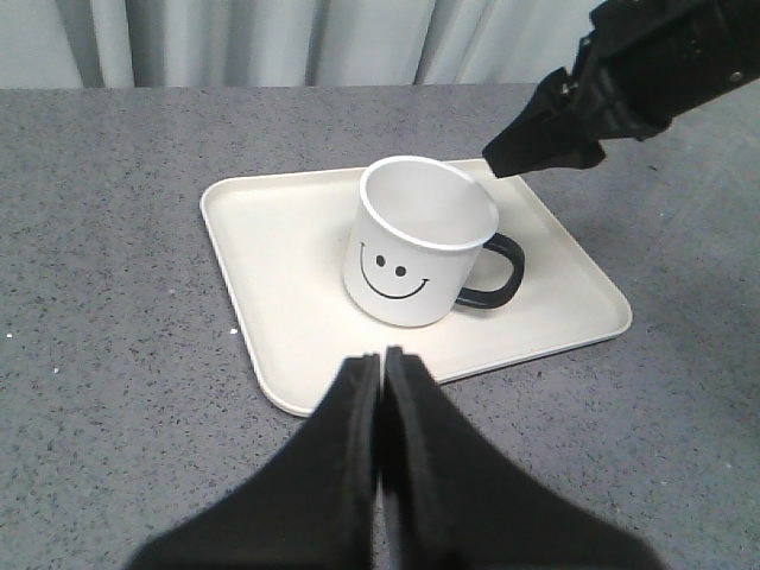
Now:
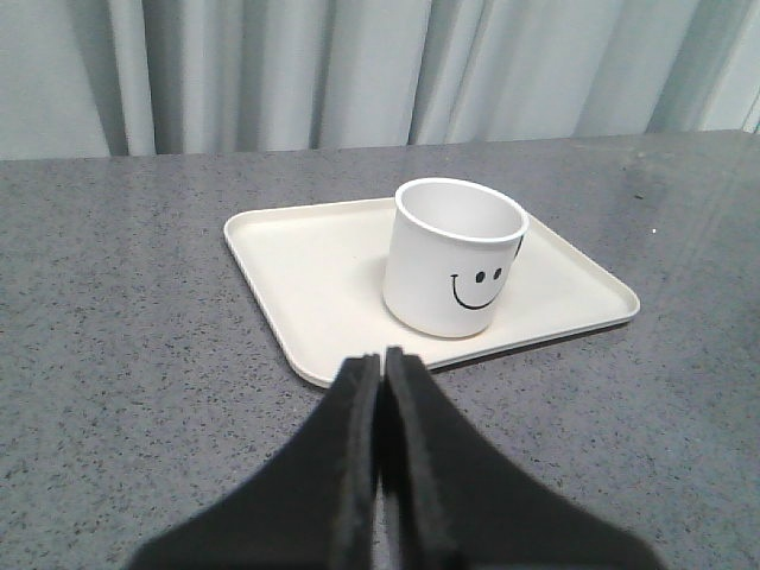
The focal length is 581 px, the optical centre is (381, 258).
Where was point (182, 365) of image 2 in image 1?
[146, 375]
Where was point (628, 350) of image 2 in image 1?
[611, 370]
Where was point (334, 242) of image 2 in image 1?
[320, 219]
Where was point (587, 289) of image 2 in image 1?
[580, 290]
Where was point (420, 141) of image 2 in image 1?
[429, 79]
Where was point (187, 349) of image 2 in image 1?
[152, 356]
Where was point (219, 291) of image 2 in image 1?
[191, 280]
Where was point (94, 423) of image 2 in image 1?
[50, 447]
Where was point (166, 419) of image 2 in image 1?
[126, 444]
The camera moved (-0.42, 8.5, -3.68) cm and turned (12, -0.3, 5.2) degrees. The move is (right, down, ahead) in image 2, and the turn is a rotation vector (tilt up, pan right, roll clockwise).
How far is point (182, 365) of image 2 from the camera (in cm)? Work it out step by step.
In image 1: (146, 375)
Lens distortion: small
With the camera's turn undone = (146, 375) rotated by (-12, 0.3, -5.2) degrees = (151, 532)
Parallax in y = 532 - 365 = 167 px
Pixels from centre = 532 - 258 = 274 px
Depth = (focal length * move down - pixels from centre * move ahead) / parallax = (581 * 8.5 - 274 * (-3.68)) / 167 = (4938.5 - (-1008.32)) / 167 = 5946.82 / 167 = 35.6 cm
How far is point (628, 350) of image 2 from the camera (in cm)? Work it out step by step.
In image 1: (611, 370)
Lens distortion: small
With the camera's turn undone = (611, 370) rotated by (-12, 0.3, -5.2) degrees = (644, 480)
Parallax in y = 480 - 350 = 130 px
Pixels from centre = 480 - 258 = 222 px
Depth = (focal length * move down - pixels from centre * move ahead) / parallax = (581 * 8.5 - 222 * (-3.68)) / 130 = (4938.5 - (-816.96)) / 130 = 5755.46 / 130 = 44.3 cm
